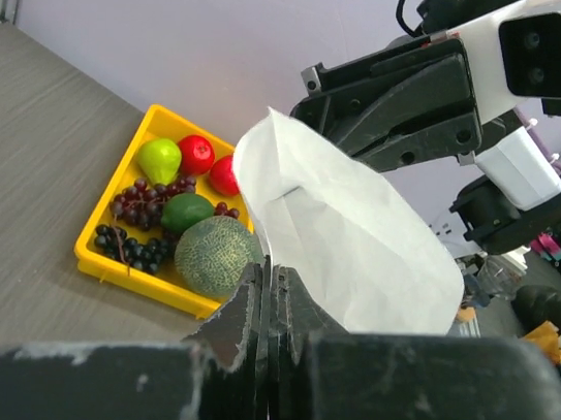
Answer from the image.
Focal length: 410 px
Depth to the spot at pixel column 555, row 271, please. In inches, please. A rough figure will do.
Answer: ~167 inches.
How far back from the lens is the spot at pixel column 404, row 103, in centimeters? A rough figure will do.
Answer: ~22 centimeters.
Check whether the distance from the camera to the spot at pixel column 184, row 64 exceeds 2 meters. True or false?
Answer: False.
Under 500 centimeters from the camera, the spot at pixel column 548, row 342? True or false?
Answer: True.
